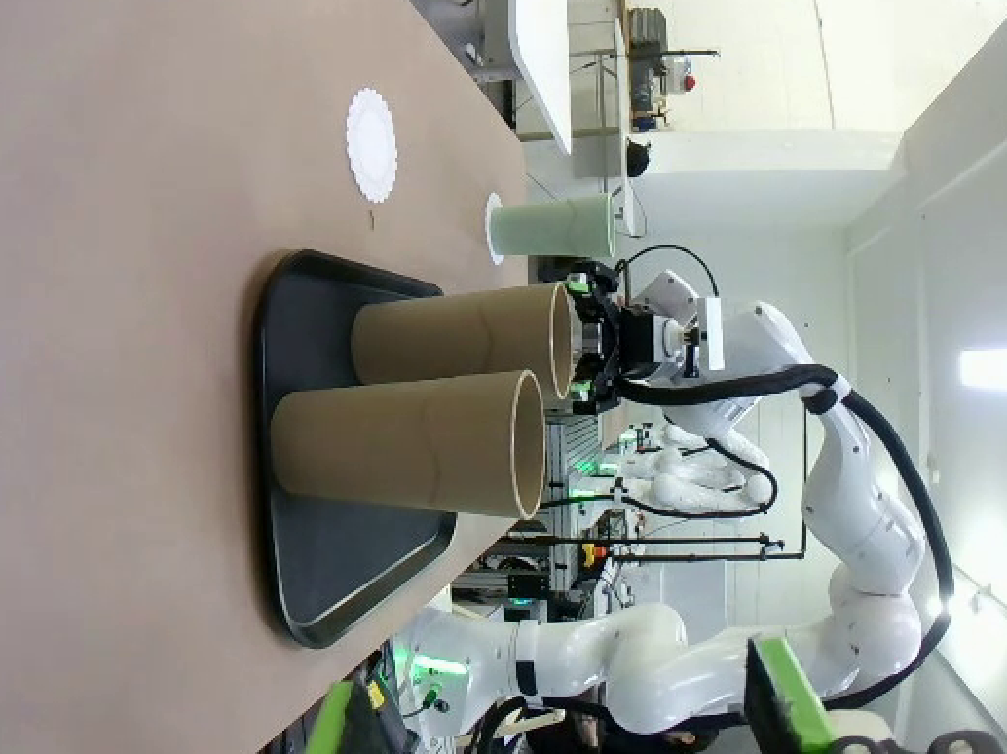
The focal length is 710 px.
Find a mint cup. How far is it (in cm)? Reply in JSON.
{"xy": [554, 225], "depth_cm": 89.1}
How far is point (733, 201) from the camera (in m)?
4.264
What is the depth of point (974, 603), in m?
2.871
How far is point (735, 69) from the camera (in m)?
3.872
